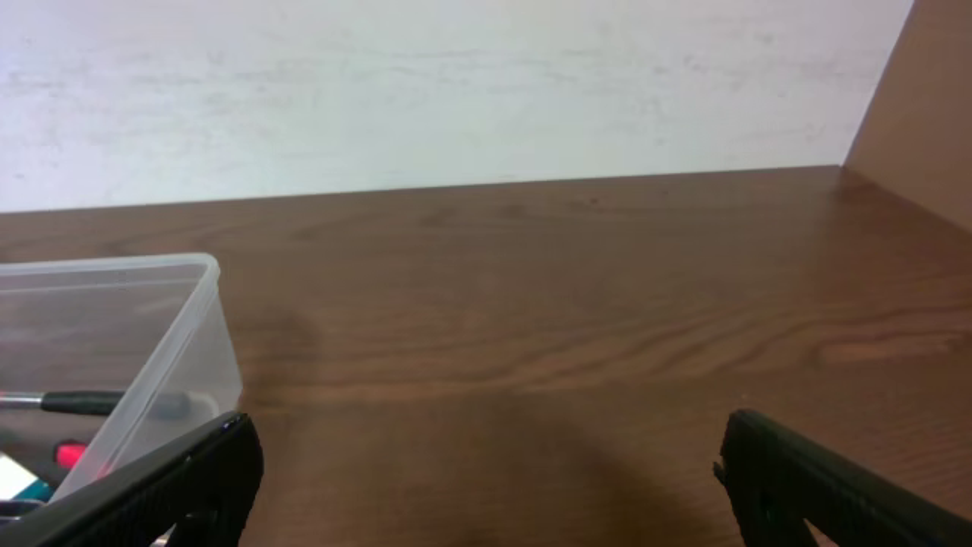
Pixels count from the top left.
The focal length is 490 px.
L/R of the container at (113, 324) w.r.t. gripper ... Left
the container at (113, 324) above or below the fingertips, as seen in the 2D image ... Above
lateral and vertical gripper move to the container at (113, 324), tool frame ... Left 0.245 m, then down 0.095 m
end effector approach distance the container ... 0.206 m
